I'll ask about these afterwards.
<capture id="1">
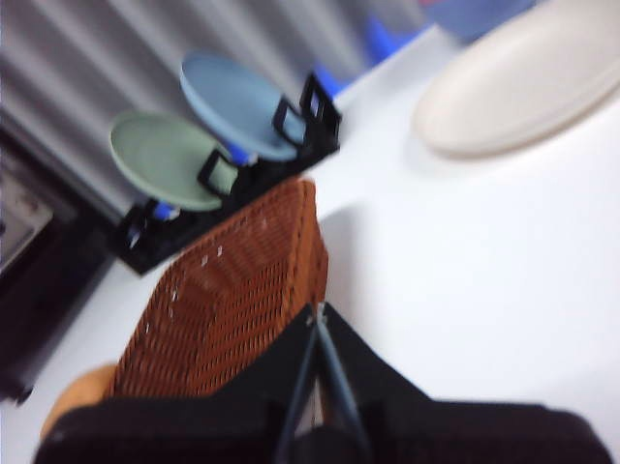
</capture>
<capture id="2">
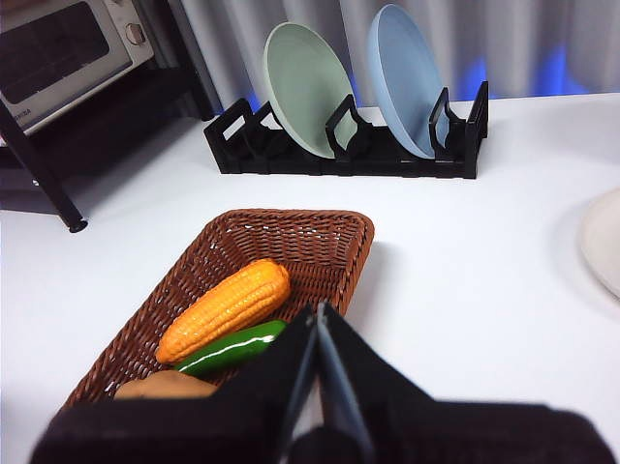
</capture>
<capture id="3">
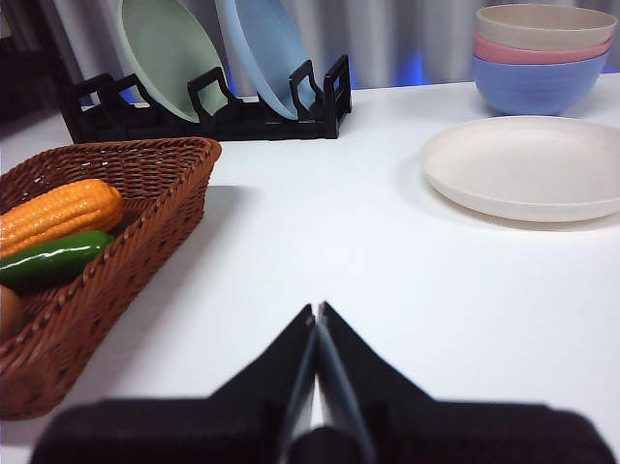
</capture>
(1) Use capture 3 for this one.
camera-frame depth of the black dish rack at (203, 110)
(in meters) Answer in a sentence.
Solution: The camera is separated from the black dish rack at (203, 110) by 0.607 meters.
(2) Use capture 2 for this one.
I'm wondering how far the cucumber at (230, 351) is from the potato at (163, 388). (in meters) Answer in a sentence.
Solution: Between the potato at (163, 388) and the cucumber at (230, 351), the distance is 0.067 meters.
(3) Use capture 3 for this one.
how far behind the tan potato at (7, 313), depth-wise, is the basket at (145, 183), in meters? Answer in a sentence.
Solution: The depth of the basket at (145, 183) exceeds that of the tan potato at (7, 313) by 0.182 meters.
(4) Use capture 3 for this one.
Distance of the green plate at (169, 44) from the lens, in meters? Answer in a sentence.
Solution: The distance from the camera to the green plate at (169, 44) comes out to 0.641 meters.
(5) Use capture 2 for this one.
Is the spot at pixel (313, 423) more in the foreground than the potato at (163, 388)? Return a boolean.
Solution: True
